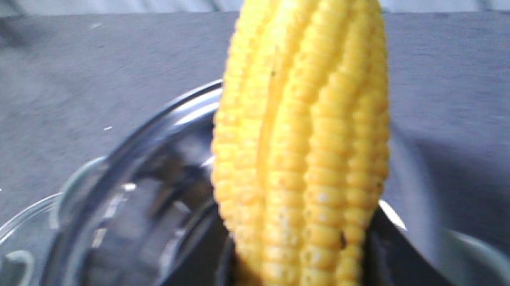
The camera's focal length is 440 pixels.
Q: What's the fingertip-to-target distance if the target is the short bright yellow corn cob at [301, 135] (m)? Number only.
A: 0.042
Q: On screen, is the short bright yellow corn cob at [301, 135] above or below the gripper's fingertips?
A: above
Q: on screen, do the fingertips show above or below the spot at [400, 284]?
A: above
